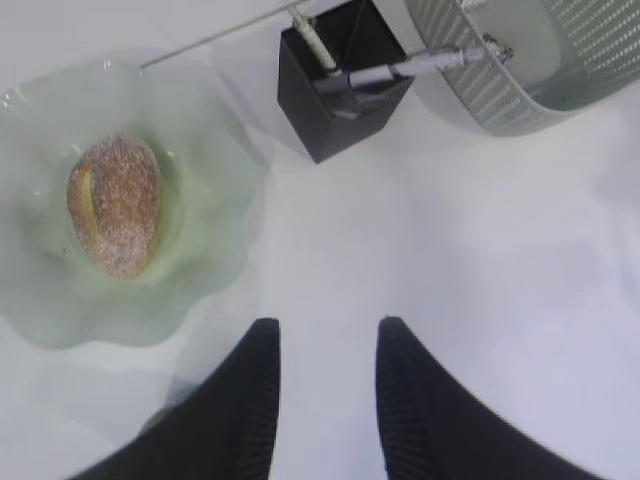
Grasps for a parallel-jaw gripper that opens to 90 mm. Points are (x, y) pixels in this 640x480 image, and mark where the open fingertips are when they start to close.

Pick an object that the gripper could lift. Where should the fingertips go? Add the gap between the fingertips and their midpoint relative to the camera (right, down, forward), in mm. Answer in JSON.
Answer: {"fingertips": [[61, 203], [176, 205]], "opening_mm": 83, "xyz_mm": [-153, -14, 377]}

